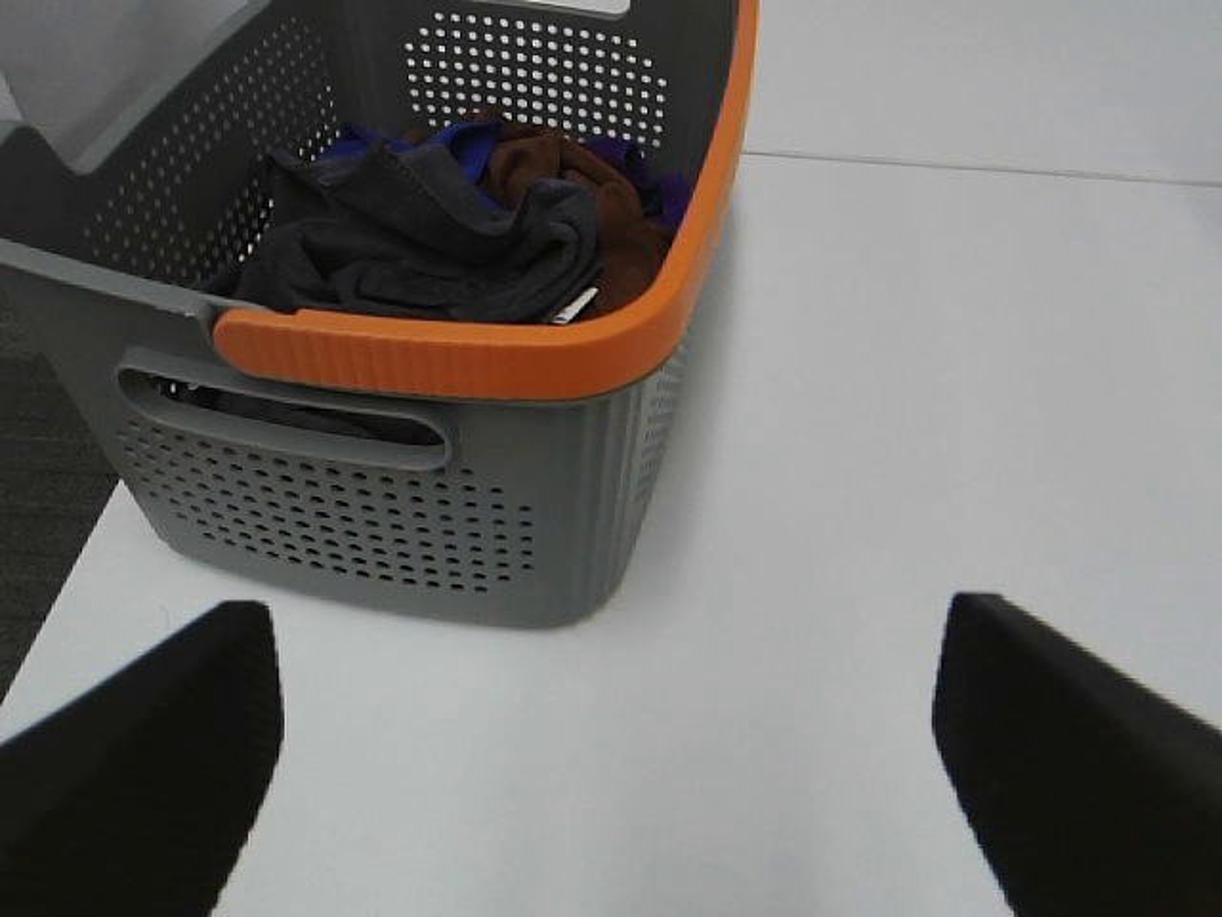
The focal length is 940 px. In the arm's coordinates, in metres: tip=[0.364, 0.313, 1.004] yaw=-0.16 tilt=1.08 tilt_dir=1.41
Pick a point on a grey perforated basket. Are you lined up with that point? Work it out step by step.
Grey perforated basket: at (476, 488)
Going straight down, the gripper lands: below the image
Gap right in the image ~ -0.044 m
Gap up in the image ~ 0.152 m
Image right, in the arm's axes = (cos(yaw), sin(yaw)) = (cos(-0.16), sin(-0.16)) = (0.987, -0.159)
Image up, in the arm's axes = (-sin(yaw), cos(yaw)) = (0.159, 0.987)
Move = gap right * image right + gap up * image up = -0.044 * (0.987, -0.159) + 0.152 * (0.159, 0.987) = (-0.019, 0.157) m
Target = tip + move = (0.364, 0.313) + (-0.019, 0.157) = (0.345, 0.470) m
Distance to move = sqrt((-0.019)**2 + 0.157**2) = 0.158 m
Lined up (within 0.02 m)? 0.158 >= 0.02, so no
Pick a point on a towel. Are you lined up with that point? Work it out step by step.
Towel: at (411, 249)
Going straight down, the gripper lands: below the image
Gap right in the image ~ -0.091 m
Gap up in the image ~ 0.306 m
Image right, in the arm's axes = (cos(yaw), sin(yaw)) = (cos(-0.16), sin(-0.16)) = (0.987, -0.159)
Image up, in the arm's axes = (-sin(yaw), cos(yaw)) = (0.159, 0.987)
Move = gap right * image right + gap up * image up = -0.091 * (0.987, -0.159) + 0.306 * (0.159, 0.987) = (-0.041, 0.316) m
Target = tip + move = (0.364, 0.313) + (-0.041, 0.316) = (0.323, 0.629) m
Distance to move = sqrt((-0.041)**2 + 0.316**2) = 0.319 m
Lined up (within 0.02 m)? 0.319 >= 0.02, so no
